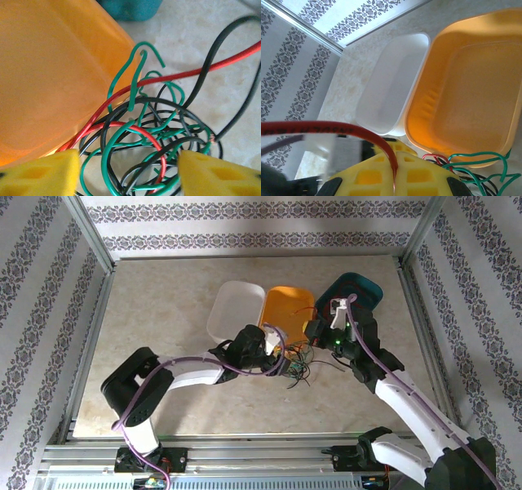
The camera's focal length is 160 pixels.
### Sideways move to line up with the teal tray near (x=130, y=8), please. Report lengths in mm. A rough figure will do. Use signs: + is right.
+2

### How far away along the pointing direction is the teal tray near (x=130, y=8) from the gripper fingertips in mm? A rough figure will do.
191

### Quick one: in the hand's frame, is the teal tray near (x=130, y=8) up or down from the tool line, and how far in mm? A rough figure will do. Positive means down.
-89

